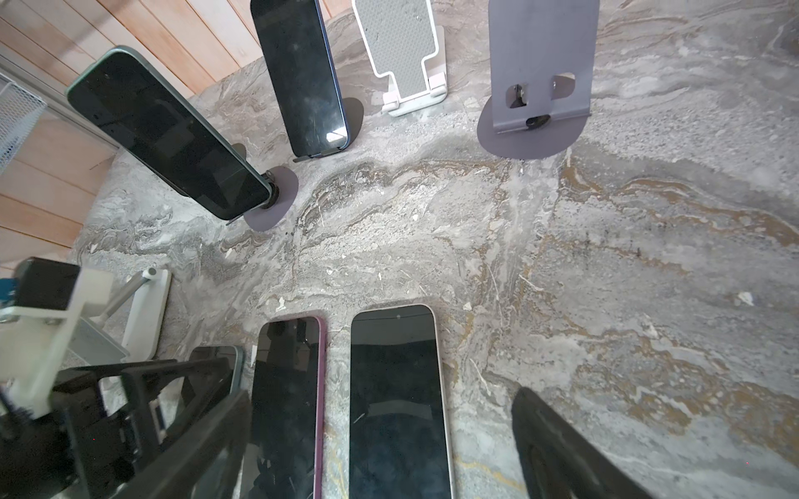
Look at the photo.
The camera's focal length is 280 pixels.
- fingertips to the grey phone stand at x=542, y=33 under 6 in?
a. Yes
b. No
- b
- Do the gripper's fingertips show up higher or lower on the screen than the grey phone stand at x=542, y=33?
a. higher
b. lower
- b
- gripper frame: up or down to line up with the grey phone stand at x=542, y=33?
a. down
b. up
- b
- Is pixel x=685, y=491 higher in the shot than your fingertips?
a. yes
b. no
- b
